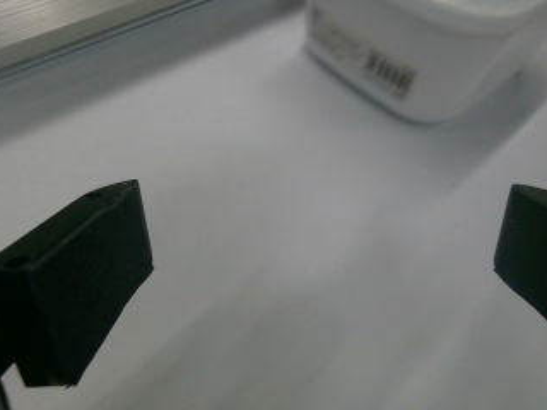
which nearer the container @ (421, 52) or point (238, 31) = The container @ (421, 52)
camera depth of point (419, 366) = 0.121 m
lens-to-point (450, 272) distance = 0.141 m
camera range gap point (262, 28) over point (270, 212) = 0.076 m
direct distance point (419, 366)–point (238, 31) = 0.206 m
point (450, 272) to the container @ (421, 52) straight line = 0.093 m
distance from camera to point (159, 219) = 0.152 m
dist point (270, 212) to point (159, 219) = 0.045 m
